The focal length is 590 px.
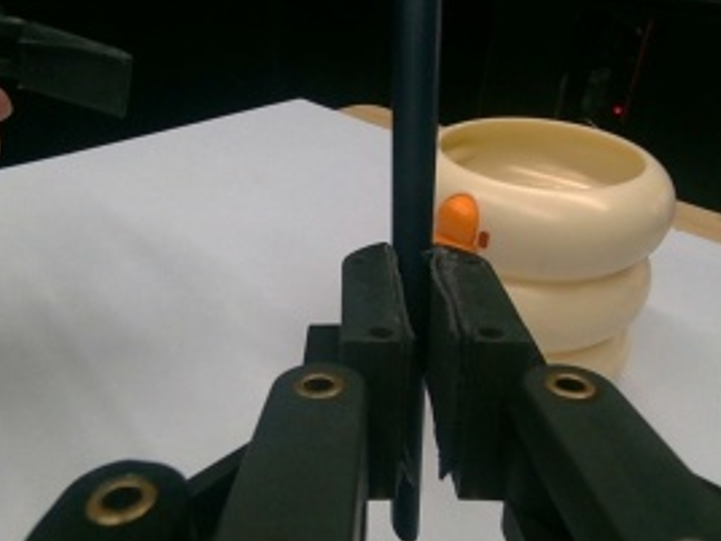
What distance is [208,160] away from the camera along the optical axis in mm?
476

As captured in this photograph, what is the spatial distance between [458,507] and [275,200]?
26.7 cm

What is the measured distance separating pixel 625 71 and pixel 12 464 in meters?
1.93

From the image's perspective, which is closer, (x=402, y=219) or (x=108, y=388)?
(x=402, y=219)

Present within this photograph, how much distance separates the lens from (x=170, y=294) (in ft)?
1.02

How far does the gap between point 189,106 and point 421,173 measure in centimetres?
111.3

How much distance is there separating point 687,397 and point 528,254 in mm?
120

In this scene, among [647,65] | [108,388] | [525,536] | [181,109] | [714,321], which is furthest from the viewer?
[647,65]

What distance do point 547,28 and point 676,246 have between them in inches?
47.78

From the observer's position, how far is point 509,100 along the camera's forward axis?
1460 mm

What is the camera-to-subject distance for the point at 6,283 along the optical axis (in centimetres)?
31.8

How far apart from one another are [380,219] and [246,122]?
22.7 cm

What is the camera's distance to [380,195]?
0.43 m

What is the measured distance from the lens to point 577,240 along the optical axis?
0.619 ft

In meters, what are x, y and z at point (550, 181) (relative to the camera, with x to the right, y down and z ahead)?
(0.084, -0.039, 0.257)

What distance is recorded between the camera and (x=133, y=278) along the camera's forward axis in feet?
1.07

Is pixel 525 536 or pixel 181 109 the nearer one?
pixel 525 536

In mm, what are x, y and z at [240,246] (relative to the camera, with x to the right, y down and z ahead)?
(-73, -15, 359)

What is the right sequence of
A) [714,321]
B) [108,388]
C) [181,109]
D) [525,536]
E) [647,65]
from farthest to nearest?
[647,65] > [181,109] > [714,321] > [108,388] > [525,536]

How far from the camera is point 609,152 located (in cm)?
23.9

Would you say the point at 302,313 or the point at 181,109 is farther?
the point at 181,109

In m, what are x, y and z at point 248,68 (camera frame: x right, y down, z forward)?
(-0.228, -0.414, 1.207)

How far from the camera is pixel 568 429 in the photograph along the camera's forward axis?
0.197 feet
